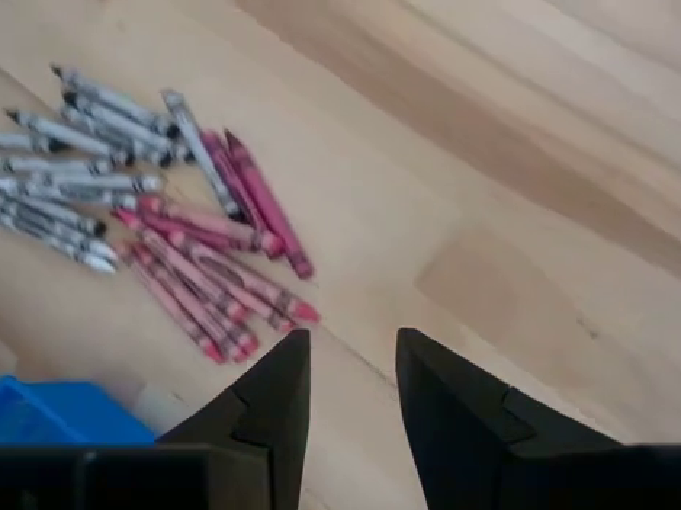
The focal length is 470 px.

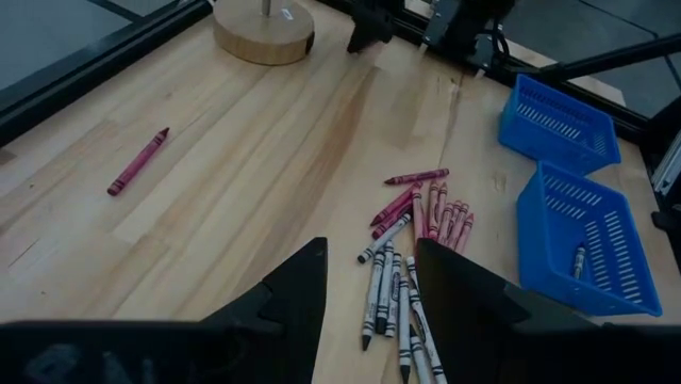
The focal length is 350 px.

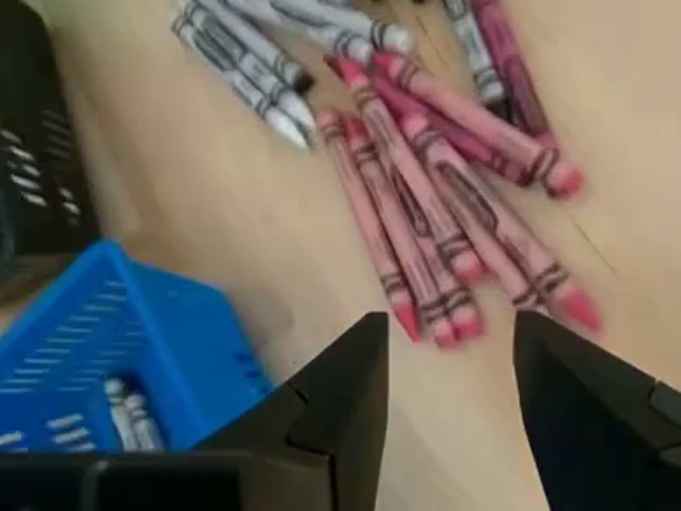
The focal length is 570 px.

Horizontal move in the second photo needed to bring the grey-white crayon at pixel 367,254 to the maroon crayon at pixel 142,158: left.
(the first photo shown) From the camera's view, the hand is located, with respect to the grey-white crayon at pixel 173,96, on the right.
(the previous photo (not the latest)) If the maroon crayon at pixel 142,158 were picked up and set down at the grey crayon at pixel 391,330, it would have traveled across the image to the right.
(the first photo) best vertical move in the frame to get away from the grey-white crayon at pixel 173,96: down
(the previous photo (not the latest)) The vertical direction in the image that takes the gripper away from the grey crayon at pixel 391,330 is up.
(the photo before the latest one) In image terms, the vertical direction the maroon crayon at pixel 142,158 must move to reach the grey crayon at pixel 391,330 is down.
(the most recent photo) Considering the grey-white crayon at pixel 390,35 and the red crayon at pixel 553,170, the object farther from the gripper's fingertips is the grey-white crayon.
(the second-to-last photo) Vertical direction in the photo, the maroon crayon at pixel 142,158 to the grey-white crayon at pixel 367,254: down.
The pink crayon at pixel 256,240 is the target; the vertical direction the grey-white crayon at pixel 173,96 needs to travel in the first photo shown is down.
